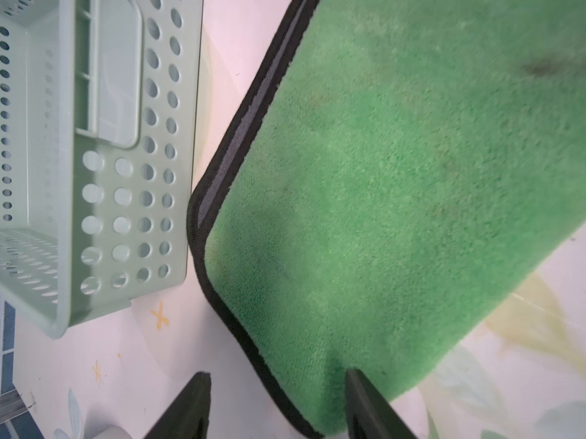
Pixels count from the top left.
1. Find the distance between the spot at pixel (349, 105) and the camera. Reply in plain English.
The depth is 12.7 centimeters.
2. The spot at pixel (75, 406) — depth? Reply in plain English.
Looks like 27.2 centimeters.
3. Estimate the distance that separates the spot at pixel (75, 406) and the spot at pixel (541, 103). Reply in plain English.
That's roughly 46.7 centimeters.
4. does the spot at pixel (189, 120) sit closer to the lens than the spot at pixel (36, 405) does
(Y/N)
Y
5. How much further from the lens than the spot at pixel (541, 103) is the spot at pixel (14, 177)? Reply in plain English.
Looks like 17.0 centimeters.
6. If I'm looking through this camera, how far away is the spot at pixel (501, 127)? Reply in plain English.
Looks like 10.3 centimeters.
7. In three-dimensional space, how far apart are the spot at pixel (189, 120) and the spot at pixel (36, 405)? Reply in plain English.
Best guess: 47.5 centimeters.
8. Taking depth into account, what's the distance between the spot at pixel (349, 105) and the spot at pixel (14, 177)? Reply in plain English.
Looks like 37.7 centimeters.
